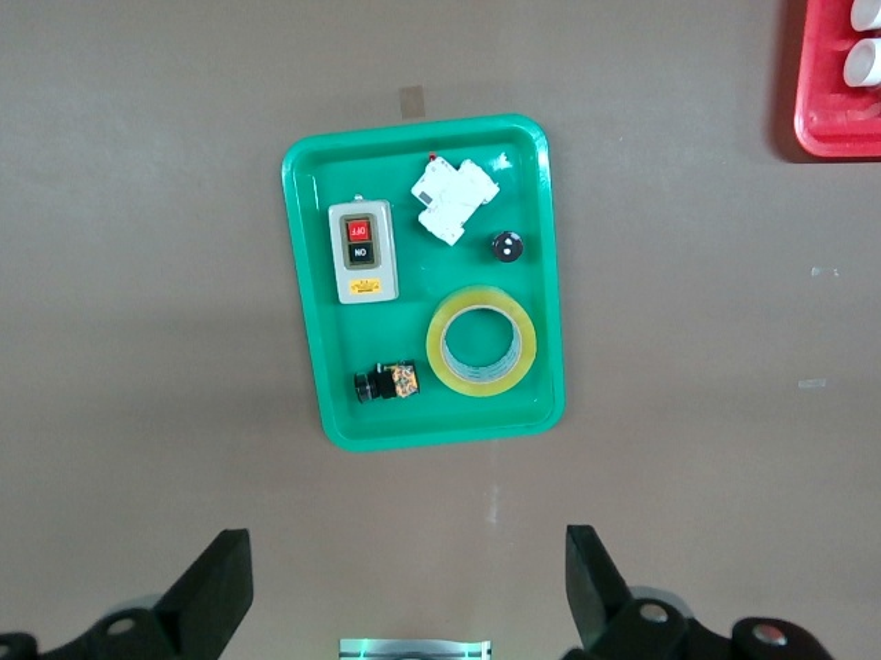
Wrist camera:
The tape vs. the green tray at [375, 164]: which is farther from the gripper fingertips?
(A) the tape
(B) the green tray
Answer: B
In the image, should the black capacitor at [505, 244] move up or down to reach the tape?
(A) up
(B) down
Answer: B
Down or up in the picture: which way must the white component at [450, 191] go to end up at the tape?
(A) up
(B) down
Answer: B
Quick check: is the white component left or right of the hand in the frame?
(A) left
(B) right
Answer: B
